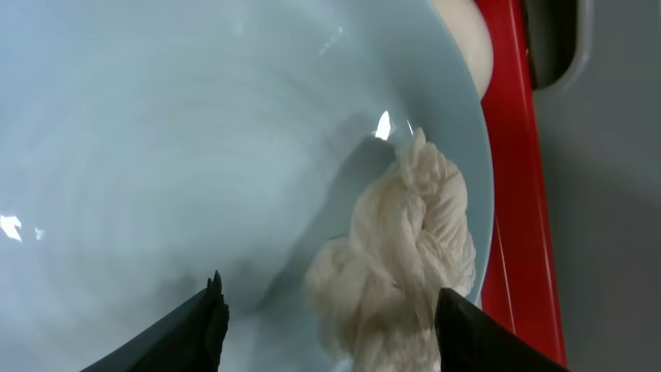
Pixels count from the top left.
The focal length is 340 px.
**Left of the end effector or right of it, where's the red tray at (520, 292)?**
My answer: right.

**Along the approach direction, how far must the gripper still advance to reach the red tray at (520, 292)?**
About 44 millimeters along the axis.

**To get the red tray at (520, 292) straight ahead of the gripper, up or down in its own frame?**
It's down in the gripper's frame.

